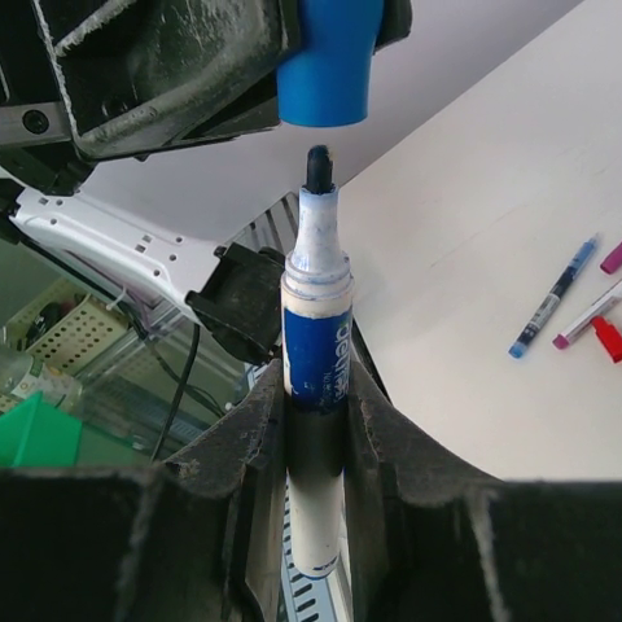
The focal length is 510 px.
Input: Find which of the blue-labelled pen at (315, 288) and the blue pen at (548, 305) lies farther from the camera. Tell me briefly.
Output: The farther one is the blue pen.
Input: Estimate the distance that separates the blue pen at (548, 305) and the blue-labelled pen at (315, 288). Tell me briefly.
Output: That's roughly 34.1 cm.
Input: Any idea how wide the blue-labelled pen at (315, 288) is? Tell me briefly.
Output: The blue-labelled pen at (315, 288): about 1.4 cm.
